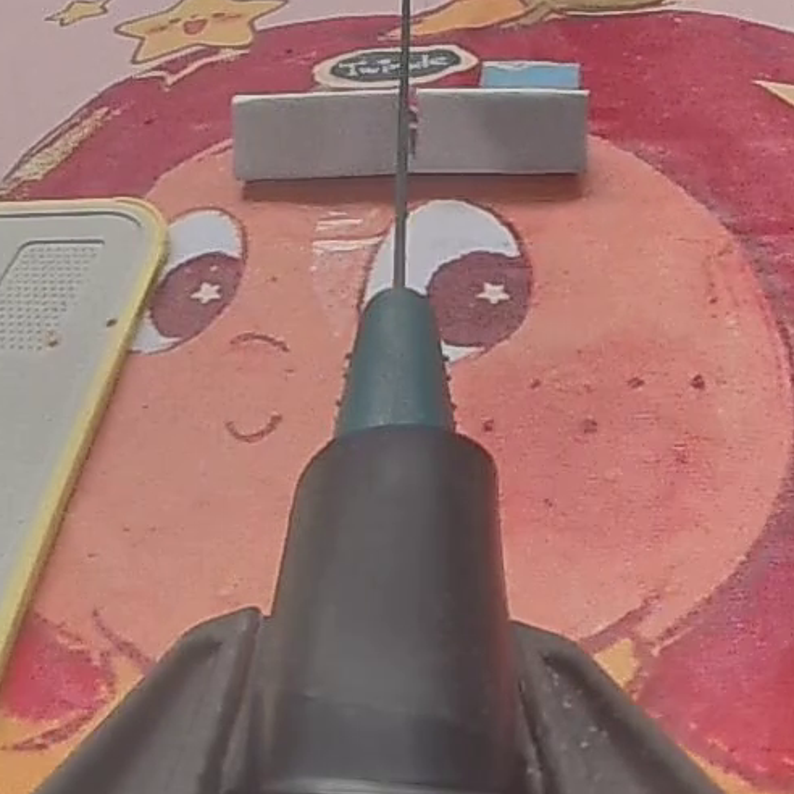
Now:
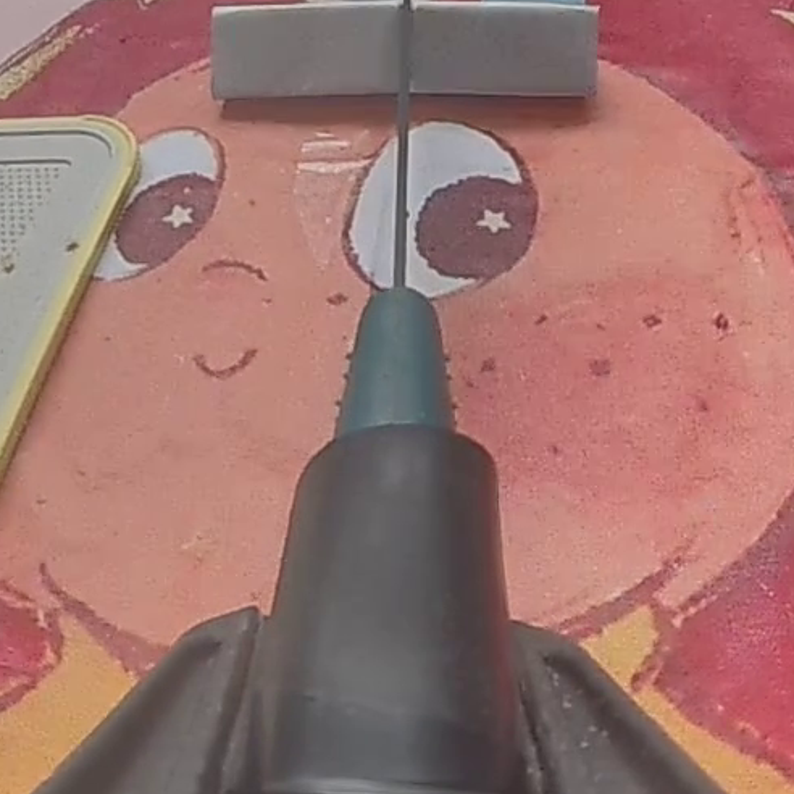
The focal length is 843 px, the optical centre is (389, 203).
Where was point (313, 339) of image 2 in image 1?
[333, 405]
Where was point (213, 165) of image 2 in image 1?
[237, 243]
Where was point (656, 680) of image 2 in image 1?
[639, 698]
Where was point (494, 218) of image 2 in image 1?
[494, 290]
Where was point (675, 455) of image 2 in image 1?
[656, 504]
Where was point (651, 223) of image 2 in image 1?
[636, 291]
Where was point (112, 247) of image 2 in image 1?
[147, 322]
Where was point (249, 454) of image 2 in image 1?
[278, 509]
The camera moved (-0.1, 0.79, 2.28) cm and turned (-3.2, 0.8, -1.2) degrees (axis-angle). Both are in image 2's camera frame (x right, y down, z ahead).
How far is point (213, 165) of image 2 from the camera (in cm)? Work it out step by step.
In image 1: (237, 243)
Lens distortion: small
Without the rotation = (237, 243) rotated by (3.2, -0.8, 1.2) degrees = (225, 193)
Disparity in y = 193 - 165 = 28 px
Pixels from centre = 193 - 203 = -10 px
Depth = (focal length · move down - pixels from centre · move ahead) / disparity = (843 · 0.79 - (-10) · 2.28) / 28 = (665.97 - (-22.8)) / 28 = 688.77 / 28 = 24.6 cm
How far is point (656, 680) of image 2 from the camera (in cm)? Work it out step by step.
In image 1: (639, 698)
Lens distortion: too large to triangulate
Depth by eye ≈ 12.4 cm
